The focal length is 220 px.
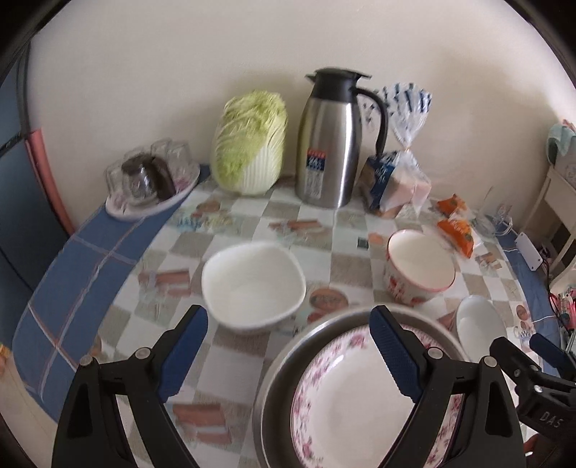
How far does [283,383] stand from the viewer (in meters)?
0.164

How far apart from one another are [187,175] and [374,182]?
0.445 metres

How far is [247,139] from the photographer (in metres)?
0.346

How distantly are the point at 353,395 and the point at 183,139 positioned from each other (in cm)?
68.1

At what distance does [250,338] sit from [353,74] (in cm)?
43.4

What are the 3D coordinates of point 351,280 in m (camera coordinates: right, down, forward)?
(0.095, 0.050, 0.316)

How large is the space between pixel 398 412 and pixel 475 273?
33.3 centimetres

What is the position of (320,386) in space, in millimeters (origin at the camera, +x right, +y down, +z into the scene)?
(32, 132, 179)

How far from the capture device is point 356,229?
15.63 inches

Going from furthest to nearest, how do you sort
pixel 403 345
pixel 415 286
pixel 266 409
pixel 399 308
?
pixel 415 286, pixel 399 308, pixel 266 409, pixel 403 345

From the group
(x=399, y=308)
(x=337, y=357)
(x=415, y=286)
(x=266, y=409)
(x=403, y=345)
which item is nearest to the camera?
(x=403, y=345)

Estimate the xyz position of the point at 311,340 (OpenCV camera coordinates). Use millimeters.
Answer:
(23, 87, 194)

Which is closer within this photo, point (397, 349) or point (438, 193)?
point (397, 349)

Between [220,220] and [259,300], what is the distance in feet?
0.617

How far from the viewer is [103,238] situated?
1.174 feet

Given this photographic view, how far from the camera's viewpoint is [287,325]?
0.872 ft

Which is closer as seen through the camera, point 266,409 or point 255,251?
point 266,409

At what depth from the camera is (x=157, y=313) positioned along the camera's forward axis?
0.855 feet

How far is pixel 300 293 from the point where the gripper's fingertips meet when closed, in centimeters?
10.0

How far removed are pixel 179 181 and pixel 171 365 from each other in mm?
510

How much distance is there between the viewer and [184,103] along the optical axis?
0.452 m

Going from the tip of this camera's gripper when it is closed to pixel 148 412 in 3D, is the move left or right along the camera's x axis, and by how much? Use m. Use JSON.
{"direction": "left", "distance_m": 0.040}

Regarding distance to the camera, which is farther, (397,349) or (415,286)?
(415,286)

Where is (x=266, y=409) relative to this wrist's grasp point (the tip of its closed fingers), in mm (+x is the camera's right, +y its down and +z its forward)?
(-16, 97, 14)

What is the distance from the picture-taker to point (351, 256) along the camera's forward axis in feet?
1.152

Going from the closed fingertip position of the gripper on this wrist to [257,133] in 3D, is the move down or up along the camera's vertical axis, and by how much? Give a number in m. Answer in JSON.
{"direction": "up", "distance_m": 0.230}

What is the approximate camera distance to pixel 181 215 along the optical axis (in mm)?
411
